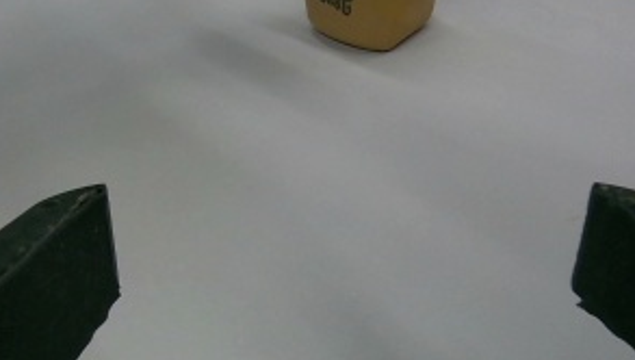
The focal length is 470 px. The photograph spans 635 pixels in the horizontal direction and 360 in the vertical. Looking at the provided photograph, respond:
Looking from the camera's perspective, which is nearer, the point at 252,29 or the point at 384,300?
the point at 384,300

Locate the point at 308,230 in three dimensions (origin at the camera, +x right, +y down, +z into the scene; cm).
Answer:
(-0.4, 2.2, 20.3)

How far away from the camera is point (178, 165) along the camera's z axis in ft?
0.793

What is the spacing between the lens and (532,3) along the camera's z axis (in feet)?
1.057

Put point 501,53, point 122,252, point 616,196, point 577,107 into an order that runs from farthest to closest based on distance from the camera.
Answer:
1. point 501,53
2. point 577,107
3. point 122,252
4. point 616,196

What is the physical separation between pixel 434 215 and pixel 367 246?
3.2 centimetres

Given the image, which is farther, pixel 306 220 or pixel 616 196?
pixel 306 220

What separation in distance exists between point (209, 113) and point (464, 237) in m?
0.159

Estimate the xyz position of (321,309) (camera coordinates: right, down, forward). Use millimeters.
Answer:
(2, 48, 176)

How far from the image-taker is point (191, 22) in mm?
360

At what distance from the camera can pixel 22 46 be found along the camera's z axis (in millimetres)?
364

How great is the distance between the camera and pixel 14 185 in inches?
9.62

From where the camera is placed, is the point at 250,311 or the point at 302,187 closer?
the point at 250,311

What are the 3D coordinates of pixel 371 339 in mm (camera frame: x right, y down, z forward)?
(19, 55, 165)

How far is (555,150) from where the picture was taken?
0.722ft

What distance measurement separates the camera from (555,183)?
207 millimetres

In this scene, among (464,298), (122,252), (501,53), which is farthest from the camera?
(501,53)

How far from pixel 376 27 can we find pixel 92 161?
0.597 ft

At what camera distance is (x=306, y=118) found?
0.259 metres

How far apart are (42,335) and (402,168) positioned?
0.581 ft

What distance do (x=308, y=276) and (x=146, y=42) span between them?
24.6cm

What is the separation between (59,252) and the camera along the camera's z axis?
7.2 centimetres

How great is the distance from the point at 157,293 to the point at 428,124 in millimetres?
152
